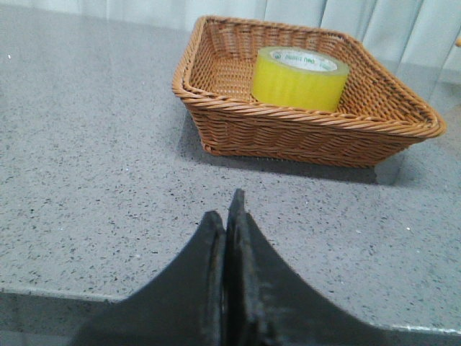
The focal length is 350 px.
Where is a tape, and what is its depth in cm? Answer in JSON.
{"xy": [292, 77], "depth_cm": 38.8}
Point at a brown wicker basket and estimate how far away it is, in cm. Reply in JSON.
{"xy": [303, 140], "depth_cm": 31.5}
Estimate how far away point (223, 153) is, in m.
0.34
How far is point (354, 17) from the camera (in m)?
0.71
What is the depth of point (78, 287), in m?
0.20
